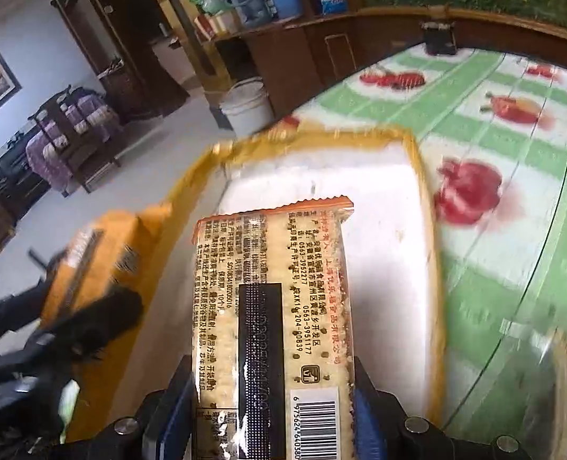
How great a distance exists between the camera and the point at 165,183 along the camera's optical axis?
7.015ft

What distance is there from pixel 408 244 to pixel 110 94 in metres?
4.611

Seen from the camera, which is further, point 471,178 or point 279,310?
point 471,178

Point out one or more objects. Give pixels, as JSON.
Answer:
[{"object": "orange packet", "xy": [101, 264]}]

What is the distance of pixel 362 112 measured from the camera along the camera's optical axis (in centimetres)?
36.2

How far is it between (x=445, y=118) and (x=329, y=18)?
120.0 cm

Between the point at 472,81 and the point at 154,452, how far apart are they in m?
0.501

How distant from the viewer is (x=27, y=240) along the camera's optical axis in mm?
2610

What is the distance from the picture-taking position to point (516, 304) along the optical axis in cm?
15.1

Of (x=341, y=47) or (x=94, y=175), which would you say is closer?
(x=341, y=47)

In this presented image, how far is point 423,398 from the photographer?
0.436 feet

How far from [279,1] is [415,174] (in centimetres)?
156.9

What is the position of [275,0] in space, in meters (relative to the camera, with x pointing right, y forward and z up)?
(-0.025, 1.327, 1.158)

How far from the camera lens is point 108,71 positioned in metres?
3.462

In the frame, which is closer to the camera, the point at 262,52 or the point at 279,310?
the point at 279,310

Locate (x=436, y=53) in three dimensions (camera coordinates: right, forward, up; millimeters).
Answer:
(268, 469, 322)

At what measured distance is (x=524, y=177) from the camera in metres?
0.217

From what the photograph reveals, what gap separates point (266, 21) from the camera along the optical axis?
4.675 ft
